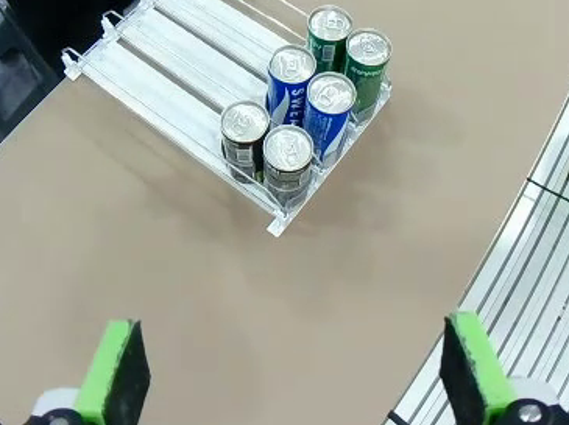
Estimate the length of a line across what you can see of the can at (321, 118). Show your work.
True size ≈ 4.7 cm
Opposite edges: (306, 115), (348, 125)
Size in the image = sqrt((348 - 306)^2 + (125 - 115)^2) = 43 px
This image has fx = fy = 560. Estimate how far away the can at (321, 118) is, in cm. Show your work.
Depth = focal length * true size / size in the image = 560 * 4.7 / 43 = 61.2 cm
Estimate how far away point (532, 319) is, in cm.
75.9
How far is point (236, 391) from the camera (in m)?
0.579
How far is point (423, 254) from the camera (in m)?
0.660
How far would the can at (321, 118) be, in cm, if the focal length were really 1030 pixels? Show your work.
Depth = focal length * true size / size in the image = 1030 * 4.7 / 43 = 112.6 cm
